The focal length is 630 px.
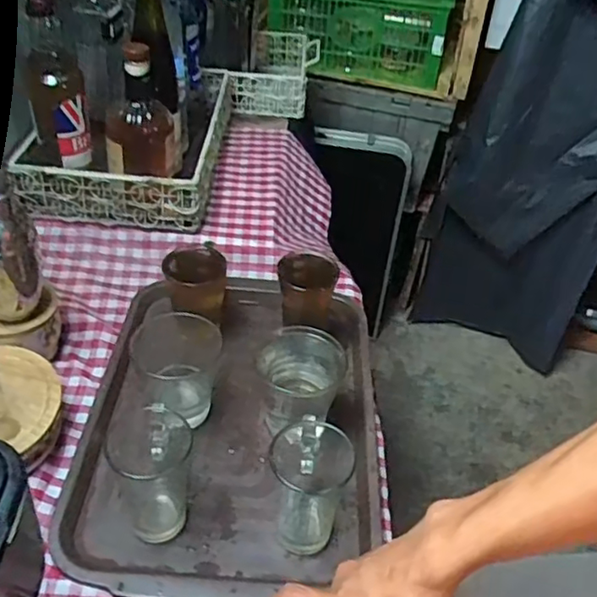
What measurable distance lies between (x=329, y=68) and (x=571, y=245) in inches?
29.01

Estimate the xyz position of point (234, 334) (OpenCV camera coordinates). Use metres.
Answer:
(-0.079, 0.044, 0.780)

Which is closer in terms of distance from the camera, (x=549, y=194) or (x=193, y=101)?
(x=193, y=101)

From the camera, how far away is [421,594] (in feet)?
1.304

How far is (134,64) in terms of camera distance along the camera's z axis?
790mm

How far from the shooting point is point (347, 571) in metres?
0.444

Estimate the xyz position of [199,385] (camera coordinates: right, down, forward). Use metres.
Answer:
(-0.107, 0.094, 0.689)

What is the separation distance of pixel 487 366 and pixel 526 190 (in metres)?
0.487

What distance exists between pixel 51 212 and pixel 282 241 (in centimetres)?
31.8

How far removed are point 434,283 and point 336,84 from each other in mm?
605

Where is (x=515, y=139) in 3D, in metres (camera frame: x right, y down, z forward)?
(0.486, -0.356, 1.428)

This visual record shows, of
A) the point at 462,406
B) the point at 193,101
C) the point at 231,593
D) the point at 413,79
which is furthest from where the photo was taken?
the point at 462,406

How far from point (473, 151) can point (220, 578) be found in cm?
118.8

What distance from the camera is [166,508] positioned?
597 mm

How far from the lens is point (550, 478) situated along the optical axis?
368mm

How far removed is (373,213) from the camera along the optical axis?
160.0 centimetres

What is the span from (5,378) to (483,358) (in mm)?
1354

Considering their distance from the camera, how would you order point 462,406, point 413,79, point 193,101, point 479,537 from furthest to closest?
1. point 462,406
2. point 413,79
3. point 193,101
4. point 479,537

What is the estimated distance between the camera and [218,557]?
57.0 centimetres

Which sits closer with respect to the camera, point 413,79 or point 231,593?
point 231,593

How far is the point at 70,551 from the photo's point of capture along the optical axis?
55.5 centimetres

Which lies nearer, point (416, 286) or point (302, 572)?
point (302, 572)

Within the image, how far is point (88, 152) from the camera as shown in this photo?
2.785 ft
